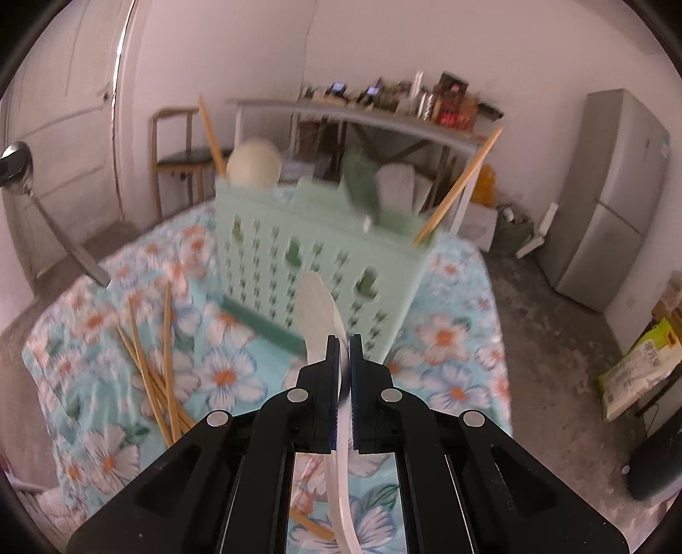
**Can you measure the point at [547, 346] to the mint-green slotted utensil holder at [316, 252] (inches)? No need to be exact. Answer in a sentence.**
The estimated distance from the mint-green slotted utensil holder at [316, 252] to the point at [547, 346] is 54 in.

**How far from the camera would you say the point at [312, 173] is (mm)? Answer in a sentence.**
The distance between the lens and the point at [312, 173] is 1186 mm.

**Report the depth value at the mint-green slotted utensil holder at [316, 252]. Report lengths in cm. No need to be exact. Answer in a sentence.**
The distance between the lens and the mint-green slotted utensil holder at [316, 252] is 17 cm.

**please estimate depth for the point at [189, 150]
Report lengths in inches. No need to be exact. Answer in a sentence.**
The estimated depth of the point at [189, 150] from the camera is 48 in.

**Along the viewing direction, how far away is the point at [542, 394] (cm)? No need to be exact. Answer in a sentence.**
In this image, the depth of the point at [542, 394] is roughly 77 cm.

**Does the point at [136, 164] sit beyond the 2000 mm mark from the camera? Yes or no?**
No

